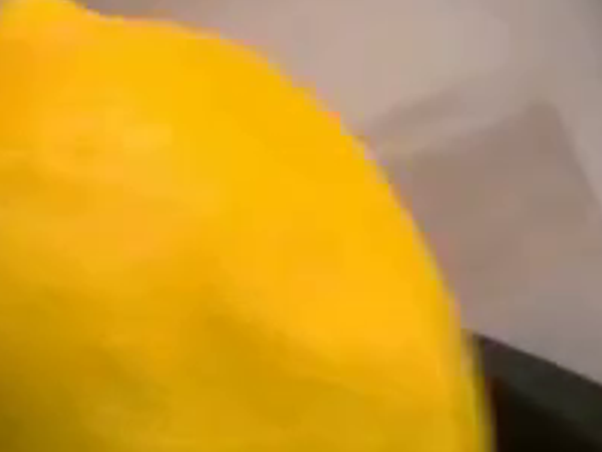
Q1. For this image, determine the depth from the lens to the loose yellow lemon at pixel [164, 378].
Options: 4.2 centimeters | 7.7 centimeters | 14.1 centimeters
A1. 7.7 centimeters

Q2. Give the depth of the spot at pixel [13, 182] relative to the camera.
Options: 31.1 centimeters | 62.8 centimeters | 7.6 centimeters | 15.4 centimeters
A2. 7.6 centimeters

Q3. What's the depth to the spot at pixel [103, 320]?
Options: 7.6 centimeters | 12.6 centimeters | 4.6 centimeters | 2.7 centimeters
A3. 7.6 centimeters

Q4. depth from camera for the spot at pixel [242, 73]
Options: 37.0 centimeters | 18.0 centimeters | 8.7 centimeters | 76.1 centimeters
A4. 8.7 centimeters

